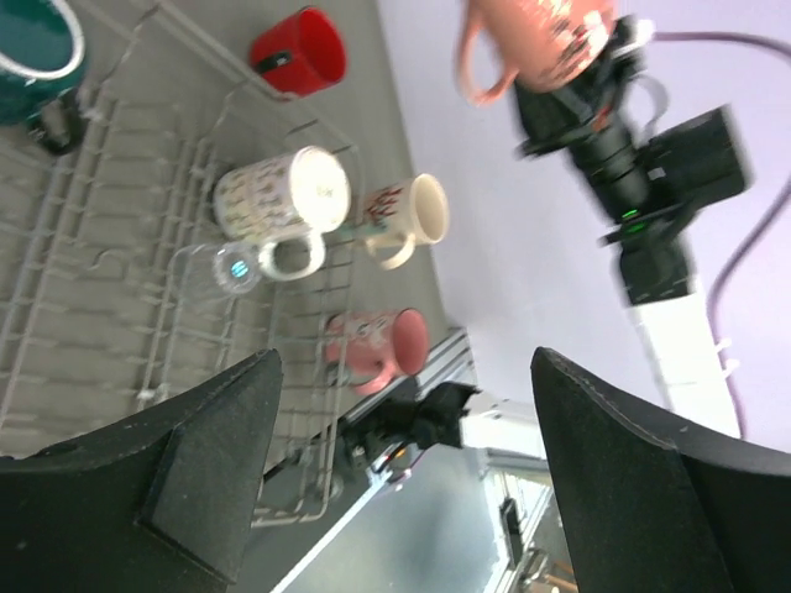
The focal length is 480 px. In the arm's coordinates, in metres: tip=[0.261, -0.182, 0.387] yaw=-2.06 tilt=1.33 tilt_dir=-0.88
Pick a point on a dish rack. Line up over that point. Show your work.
Dish rack: at (100, 339)
Where the gripper would land: left of the image
Error right in the image: about 0.067 m
Error up in the image: about 0.050 m
Image right, in the arm's axes = (cos(yaw), sin(yaw)) = (cos(-2.06), sin(-2.06)) = (-0.470, -0.883)
Image up, in the arm's axes = (-sin(yaw), cos(yaw)) = (0.883, -0.470)
Move = error right * image right + error up * image up = 0.067 * (-0.470, -0.883) + 0.050 * (0.883, -0.470) = (0.013, -0.083) m
Target = tip + move = (0.261, -0.182) + (0.013, -0.083) = (0.274, -0.265) m
Distance to move = sqrt(0.013^2 + (-0.083)^2) = 0.084 m
Lined up to begin with (within 0.02 m)? 0.084 >= 0.02, so no
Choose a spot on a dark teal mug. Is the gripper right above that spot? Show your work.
Dark teal mug: at (42, 37)
Where the gripper would land: left of the image
Error right in the image: about -0.042 m (measured in the arm's xy plane; from this camera angle, the point appears right of the landing spot)
Error up in the image: about 0.227 m
Image right, in the arm's axes = (cos(yaw), sin(yaw)) = (cos(-2.06), sin(-2.06)) = (-0.470, -0.883)
Image up, in the arm's axes = (-sin(yaw), cos(yaw)) = (0.883, -0.470)
Move = error right * image right + error up * image up = -0.042 * (-0.470, -0.883) + 0.227 * (0.883, -0.470) = (0.220, -0.070) m
Target = tip + move = (0.261, -0.182) + (0.220, -0.070) = (0.481, -0.252) m
Distance to move = sqrt(0.220^2 + (-0.070)^2) = 0.231 m
Lined up (within 0.02 m)? 0.231 >= 0.02, so no
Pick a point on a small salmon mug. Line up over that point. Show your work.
Small salmon mug: at (388, 340)
Where the gripper would land: left of the image
Error right in the image: about 0.345 m
Error up in the image: about 0.076 m
Image right, in the arm's axes = (cos(yaw), sin(yaw)) = (cos(-2.06), sin(-2.06)) = (-0.470, -0.883)
Image up, in the arm's axes = (-sin(yaw), cos(yaw)) = (0.883, -0.470)
Move = error right * image right + error up * image up = 0.345 * (-0.470, -0.883) + 0.076 * (0.883, -0.470) = (-0.095, -0.340) m
Target = tip + move = (0.261, -0.182) + (-0.095, -0.340) = (0.166, -0.522) m
Distance to move = sqrt((-0.095)^2 + (-0.340)^2) = 0.353 m
Lined up to begin with (within 0.02 m)? 0.353 >= 0.02, so no
